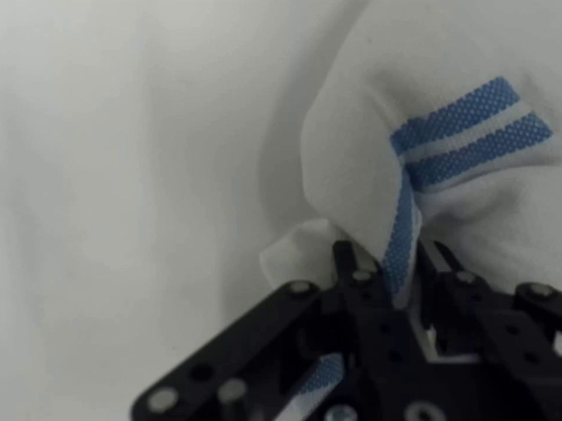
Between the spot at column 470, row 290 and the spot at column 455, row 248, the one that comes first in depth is the spot at column 470, row 290.
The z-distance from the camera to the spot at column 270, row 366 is 0.10 meters.
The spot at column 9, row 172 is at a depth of 0.20 meters.
